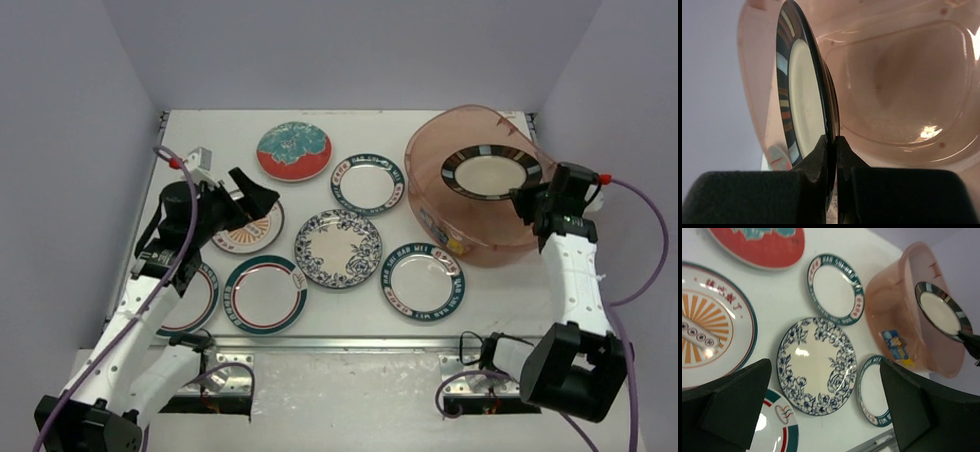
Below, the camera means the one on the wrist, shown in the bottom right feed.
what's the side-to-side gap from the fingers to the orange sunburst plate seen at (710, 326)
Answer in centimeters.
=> left by 19.7
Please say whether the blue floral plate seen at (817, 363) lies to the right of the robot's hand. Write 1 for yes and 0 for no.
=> 0
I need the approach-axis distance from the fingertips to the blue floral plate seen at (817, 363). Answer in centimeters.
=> 14.6
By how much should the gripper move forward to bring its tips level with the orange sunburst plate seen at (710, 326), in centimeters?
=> 12.8
